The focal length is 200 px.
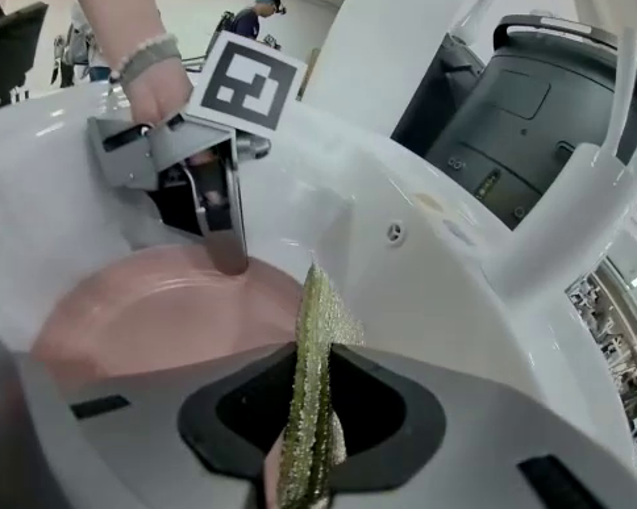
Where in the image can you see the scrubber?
[308,382]

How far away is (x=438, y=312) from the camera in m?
0.12

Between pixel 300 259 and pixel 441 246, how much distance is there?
0.17 metres

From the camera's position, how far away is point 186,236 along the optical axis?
7.66 inches

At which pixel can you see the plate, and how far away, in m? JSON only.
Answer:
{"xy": [149, 308], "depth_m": 0.132}

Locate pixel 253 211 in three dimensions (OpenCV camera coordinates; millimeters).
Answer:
(-86, -57, 250)

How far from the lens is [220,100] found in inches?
3.80

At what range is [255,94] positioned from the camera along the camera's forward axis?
10.4 cm

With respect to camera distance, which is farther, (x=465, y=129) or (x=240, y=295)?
(x=465, y=129)

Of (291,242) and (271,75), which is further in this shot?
(291,242)

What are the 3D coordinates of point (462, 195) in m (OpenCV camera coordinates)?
(0.182, -0.073, 0.211)

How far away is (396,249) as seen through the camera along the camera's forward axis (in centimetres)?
18.0

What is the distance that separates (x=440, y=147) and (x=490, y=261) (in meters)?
0.57

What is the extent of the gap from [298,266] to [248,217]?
9.3 centimetres

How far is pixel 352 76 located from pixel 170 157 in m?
0.49

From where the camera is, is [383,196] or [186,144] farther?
[383,196]

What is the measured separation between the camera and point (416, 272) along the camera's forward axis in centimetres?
15.2

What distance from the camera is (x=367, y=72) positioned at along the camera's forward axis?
1.197ft

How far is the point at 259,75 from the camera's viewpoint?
100 millimetres
